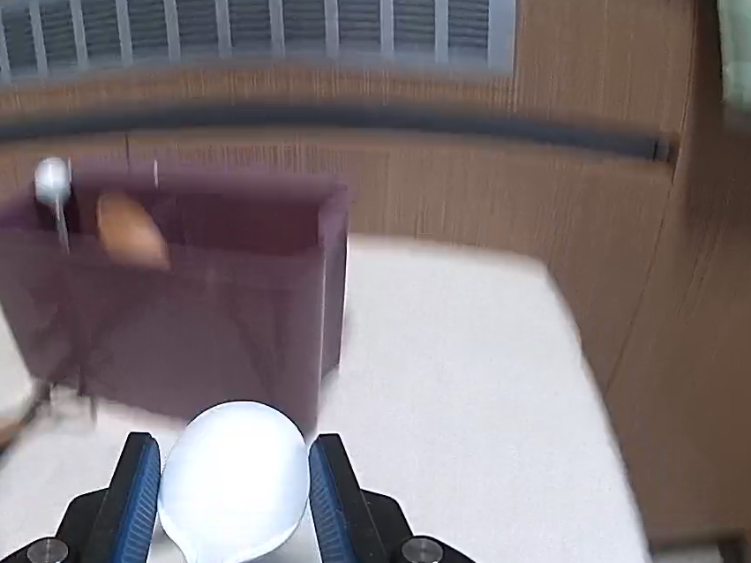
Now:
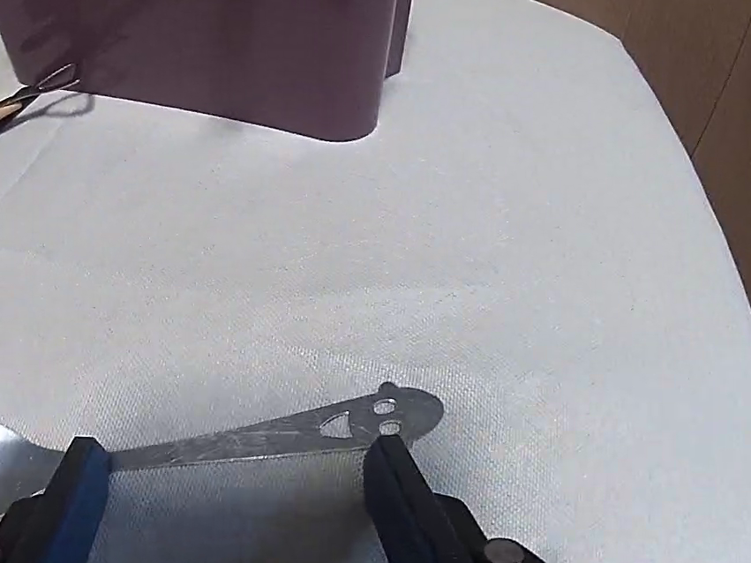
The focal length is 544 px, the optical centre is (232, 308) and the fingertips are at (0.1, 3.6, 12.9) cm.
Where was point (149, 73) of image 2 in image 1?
[136, 385]
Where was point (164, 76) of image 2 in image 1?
[148, 387]
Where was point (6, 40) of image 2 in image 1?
[14, 334]
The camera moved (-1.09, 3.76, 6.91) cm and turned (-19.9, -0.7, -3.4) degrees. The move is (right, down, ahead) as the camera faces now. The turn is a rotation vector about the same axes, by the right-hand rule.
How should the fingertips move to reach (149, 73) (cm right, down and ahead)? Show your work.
Match in image 1: (136, 385)
Lens distortion: too large to triangulate
Estimated depth ≈ 20.0 cm
Right of the camera ≈ -3.3 cm
Down from the camera ≈ -9.3 cm
From the fingertips = (right, down, depth) - fingertips = (-3.3, -9.3, 20.0) - (0.1, 3.6, 12.9) = (-3.4, -12.9, 7.1) cm
Between the fingers? no
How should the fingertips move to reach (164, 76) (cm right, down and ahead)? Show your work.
Match in image 1: (148, 387)
Lens distortion: too large to triangulate
Estimated depth ≈ 19.9 cm
Right of the camera ≈ -2.7 cm
Down from the camera ≈ -9.1 cm
From the fingertips = (right, down, depth) - fingertips = (-2.7, -9.1, 19.9) - (0.1, 3.6, 12.9) = (-2.8, -12.7, 7.0) cm
Between the fingers? no
